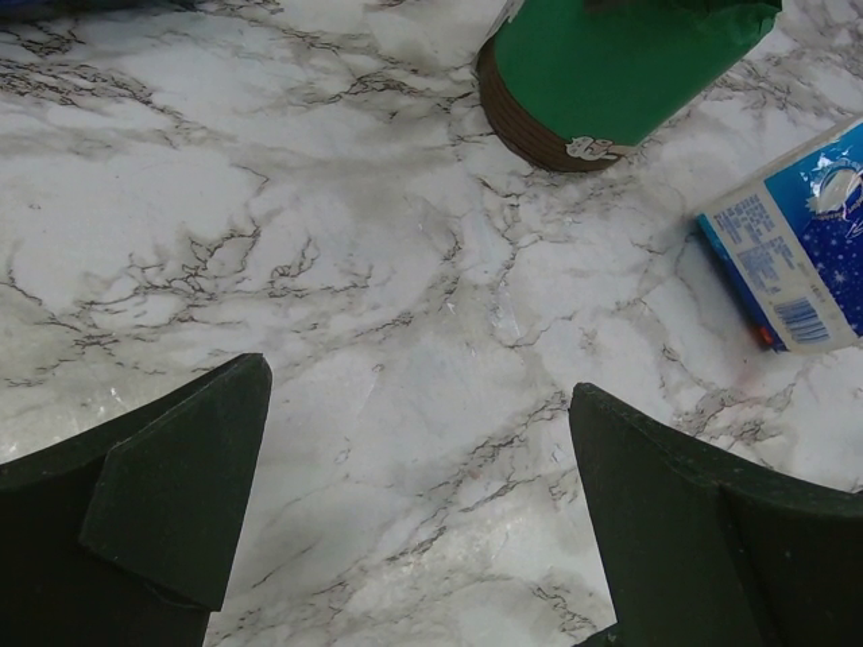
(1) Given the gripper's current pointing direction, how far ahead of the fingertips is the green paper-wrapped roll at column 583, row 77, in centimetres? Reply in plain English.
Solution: Only counting the approach direction, the green paper-wrapped roll at column 583, row 77 is forward of the fingertip plane by 18.5 cm.
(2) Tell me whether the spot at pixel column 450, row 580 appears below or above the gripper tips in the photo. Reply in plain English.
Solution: The spot at pixel column 450, row 580 appears below the gripper tips in the photo.
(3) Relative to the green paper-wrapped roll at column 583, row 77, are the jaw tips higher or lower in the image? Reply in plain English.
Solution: The jaw tips are lower in the image.
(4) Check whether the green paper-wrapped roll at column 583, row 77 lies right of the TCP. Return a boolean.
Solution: true
